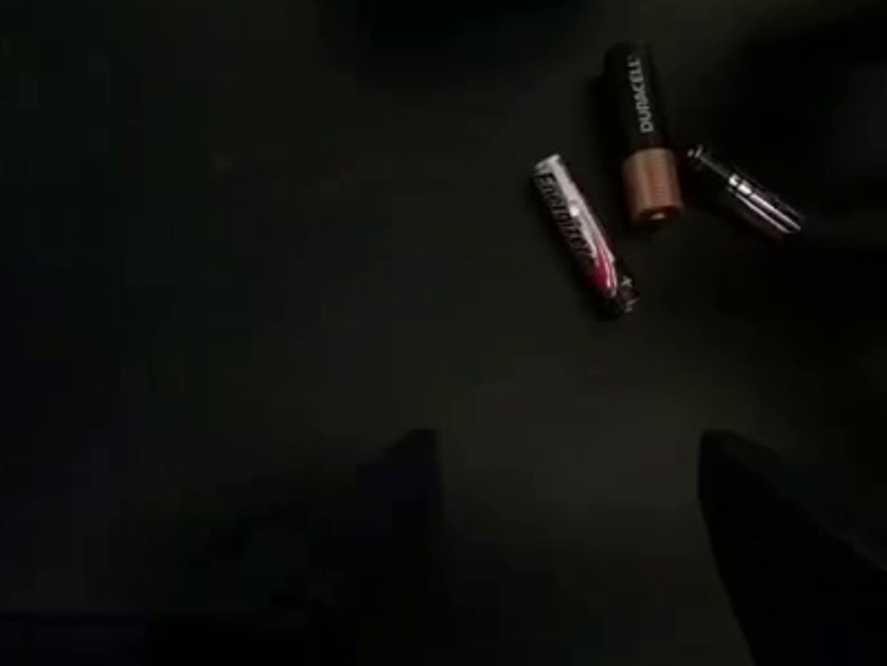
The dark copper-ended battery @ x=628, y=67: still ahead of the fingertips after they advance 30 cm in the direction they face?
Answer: no
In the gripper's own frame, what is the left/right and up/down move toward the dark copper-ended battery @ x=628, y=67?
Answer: 2.4 cm right, then 5.8 cm up
